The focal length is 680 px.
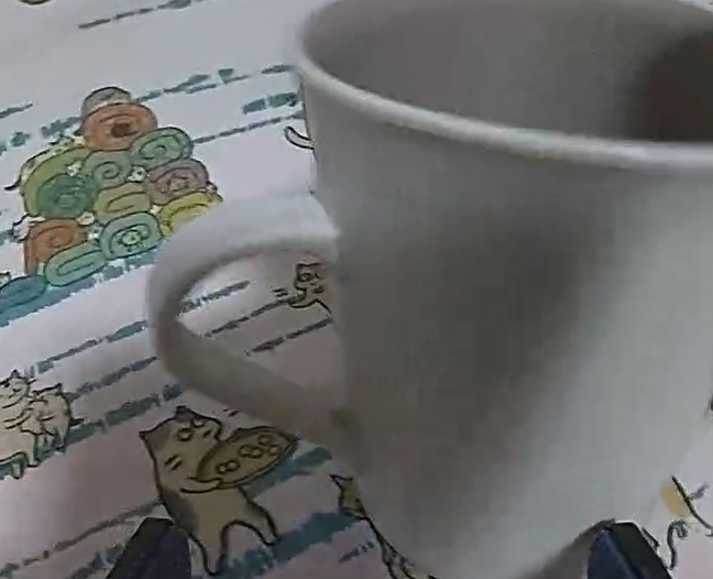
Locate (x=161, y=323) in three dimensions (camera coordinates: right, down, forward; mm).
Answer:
(-30, 5, 100)

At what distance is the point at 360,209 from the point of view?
85mm

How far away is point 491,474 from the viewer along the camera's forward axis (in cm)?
10.4

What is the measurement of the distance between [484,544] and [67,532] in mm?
102

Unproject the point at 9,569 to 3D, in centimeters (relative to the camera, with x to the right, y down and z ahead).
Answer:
(-8.7, 6.7, 14.1)

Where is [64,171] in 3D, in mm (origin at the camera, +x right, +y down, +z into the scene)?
(-102, -43, 220)

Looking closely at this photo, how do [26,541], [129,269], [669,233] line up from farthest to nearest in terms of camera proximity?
[129,269]
[26,541]
[669,233]

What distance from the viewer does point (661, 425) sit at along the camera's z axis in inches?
3.81

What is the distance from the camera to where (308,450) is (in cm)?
16.8

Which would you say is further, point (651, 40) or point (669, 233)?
point (651, 40)

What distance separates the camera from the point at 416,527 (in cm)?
12.7

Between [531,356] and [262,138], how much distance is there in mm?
188

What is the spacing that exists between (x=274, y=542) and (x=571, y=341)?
9.6 cm

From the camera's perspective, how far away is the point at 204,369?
11.0 cm

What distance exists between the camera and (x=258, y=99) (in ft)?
0.807

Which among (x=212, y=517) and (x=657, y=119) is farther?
(x=212, y=517)

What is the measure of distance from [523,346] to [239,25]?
19.0cm

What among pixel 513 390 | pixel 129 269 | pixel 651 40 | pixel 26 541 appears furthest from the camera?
pixel 129 269

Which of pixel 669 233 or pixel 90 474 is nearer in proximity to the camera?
pixel 669 233

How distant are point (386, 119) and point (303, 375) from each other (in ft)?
0.412

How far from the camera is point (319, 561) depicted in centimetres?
14.4

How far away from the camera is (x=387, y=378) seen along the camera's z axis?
0.339 ft
